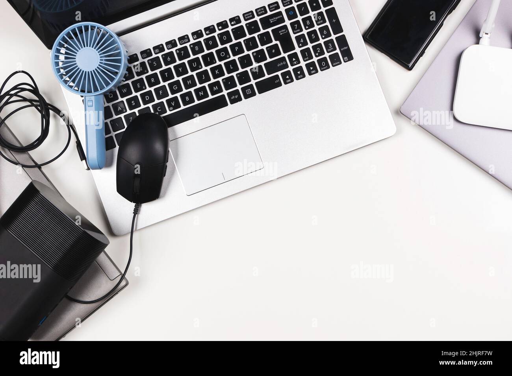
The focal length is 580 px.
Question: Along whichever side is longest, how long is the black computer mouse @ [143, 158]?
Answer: close to 0.116 m

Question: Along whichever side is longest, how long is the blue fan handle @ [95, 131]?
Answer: close to 0.094 m

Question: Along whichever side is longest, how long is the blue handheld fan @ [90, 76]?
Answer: close to 0.185 m

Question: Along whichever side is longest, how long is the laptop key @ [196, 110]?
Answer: close to 0.086 m

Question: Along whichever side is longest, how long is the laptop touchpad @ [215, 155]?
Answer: close to 0.108 m

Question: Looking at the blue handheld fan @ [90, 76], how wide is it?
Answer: roughly 0.083 m

